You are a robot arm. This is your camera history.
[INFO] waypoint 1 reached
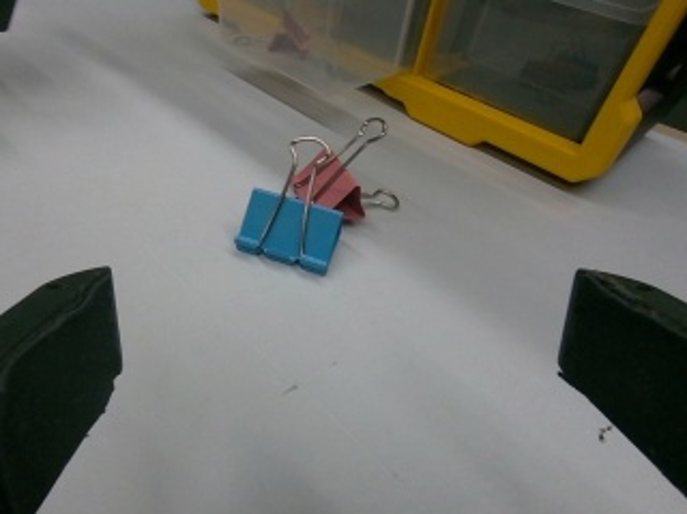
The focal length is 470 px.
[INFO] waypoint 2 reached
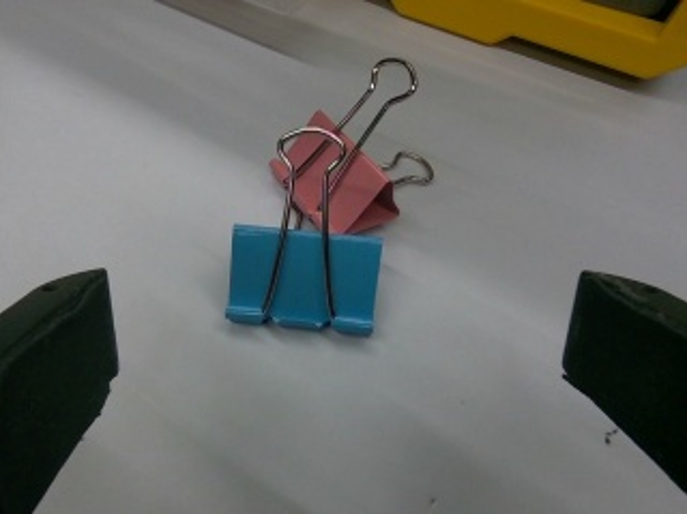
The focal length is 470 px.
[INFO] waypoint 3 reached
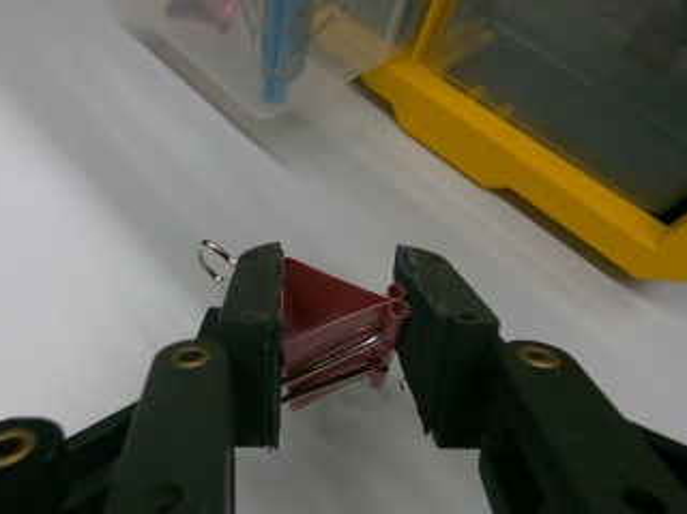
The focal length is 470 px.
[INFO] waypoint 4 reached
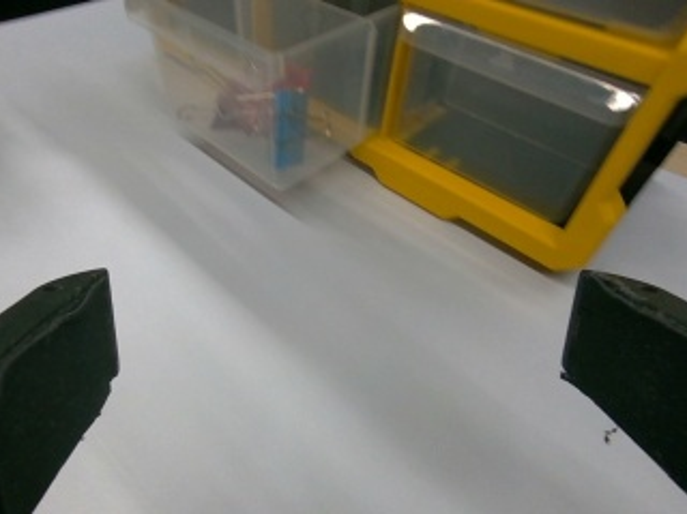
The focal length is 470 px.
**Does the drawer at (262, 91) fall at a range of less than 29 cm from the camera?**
Yes.

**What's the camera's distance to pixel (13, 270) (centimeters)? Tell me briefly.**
The depth at pixel (13, 270) is 23.1 cm.

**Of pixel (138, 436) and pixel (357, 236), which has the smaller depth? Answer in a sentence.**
In the comparison between pixel (138, 436) and pixel (357, 236), the closer to the camera is pixel (138, 436).

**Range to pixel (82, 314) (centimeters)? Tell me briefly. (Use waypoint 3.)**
Looking through the camera, pixel (82, 314) is about 13.4 cm away.

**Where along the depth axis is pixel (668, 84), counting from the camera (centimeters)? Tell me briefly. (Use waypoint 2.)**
The camera is separated from pixel (668, 84) by 22.3 cm.

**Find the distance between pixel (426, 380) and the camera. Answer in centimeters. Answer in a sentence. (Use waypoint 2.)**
From where the picture was taken, pixel (426, 380) is about 12.9 cm away.

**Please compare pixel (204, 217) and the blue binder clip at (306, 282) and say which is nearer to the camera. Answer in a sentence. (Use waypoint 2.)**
Weighing pixel (204, 217) against the blue binder clip at (306, 282) for camera distance, the nearer is the blue binder clip at (306, 282).

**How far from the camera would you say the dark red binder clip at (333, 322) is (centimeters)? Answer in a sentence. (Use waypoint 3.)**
The dark red binder clip at (333, 322) sits 8.9 cm from the camera.

